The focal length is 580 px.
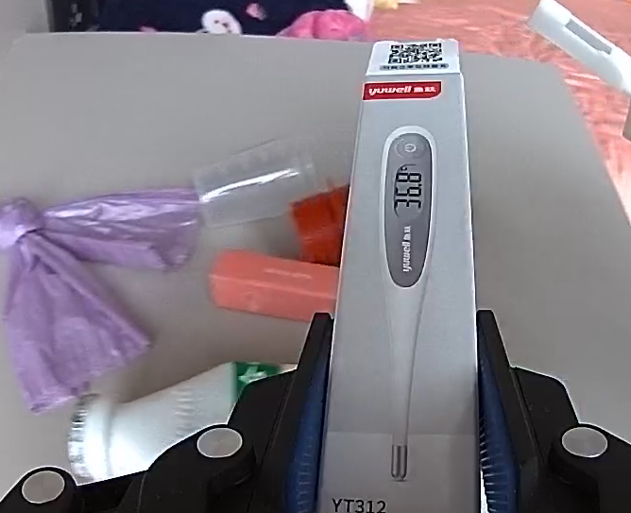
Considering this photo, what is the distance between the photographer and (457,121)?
135 millimetres

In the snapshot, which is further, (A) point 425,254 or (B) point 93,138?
(B) point 93,138

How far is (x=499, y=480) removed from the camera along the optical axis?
7.9 cm

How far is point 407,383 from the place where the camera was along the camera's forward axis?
0.100m

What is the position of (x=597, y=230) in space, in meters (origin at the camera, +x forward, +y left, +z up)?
(0.302, -0.158, 0.013)

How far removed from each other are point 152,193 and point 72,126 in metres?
0.114

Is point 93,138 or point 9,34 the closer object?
point 93,138

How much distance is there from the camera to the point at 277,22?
0.577 metres

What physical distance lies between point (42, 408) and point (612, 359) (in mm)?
249

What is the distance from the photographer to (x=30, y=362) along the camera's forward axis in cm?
22.5

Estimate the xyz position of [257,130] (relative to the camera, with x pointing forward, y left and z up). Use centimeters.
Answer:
(36.4, 3.8, 7.9)

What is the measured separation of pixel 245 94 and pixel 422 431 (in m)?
0.340

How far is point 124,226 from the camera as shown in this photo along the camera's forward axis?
0.294 meters

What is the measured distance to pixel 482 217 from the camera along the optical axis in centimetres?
30.9

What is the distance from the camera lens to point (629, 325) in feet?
0.830

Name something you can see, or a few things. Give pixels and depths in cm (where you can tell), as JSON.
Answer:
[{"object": "grey thermometer box", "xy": [404, 282], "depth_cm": 11.2}, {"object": "clear plastic cup", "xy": [253, 188]}, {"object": "orange box", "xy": [272, 282], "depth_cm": 24.7}, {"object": "knotted purple bag", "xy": [55, 264], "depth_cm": 25.7}, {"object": "white bottle", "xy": [159, 424], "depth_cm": 17.5}]

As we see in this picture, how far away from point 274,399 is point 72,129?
327 mm

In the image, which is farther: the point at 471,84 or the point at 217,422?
the point at 471,84
